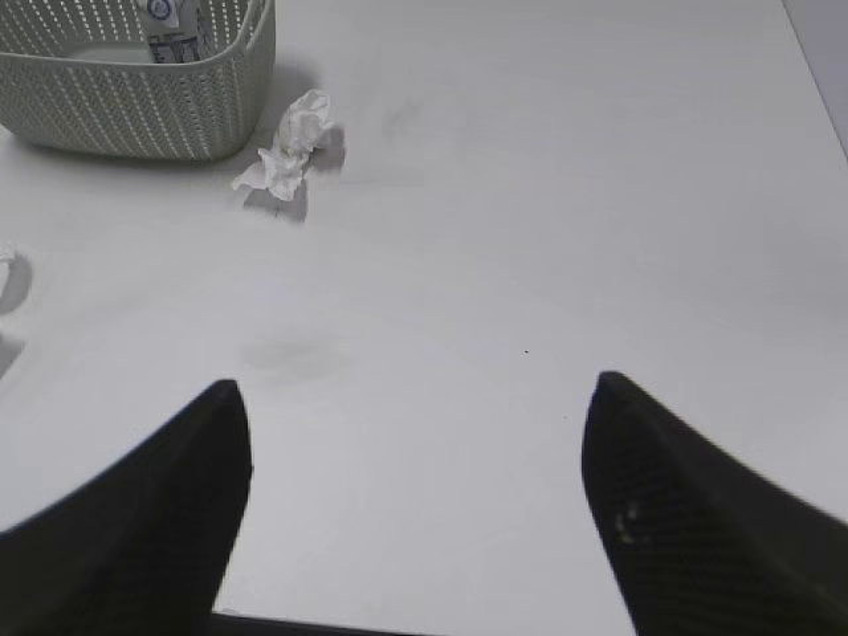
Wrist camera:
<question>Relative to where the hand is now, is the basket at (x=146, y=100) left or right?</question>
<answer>Left</answer>
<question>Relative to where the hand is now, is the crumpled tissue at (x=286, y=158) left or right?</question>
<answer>Left</answer>
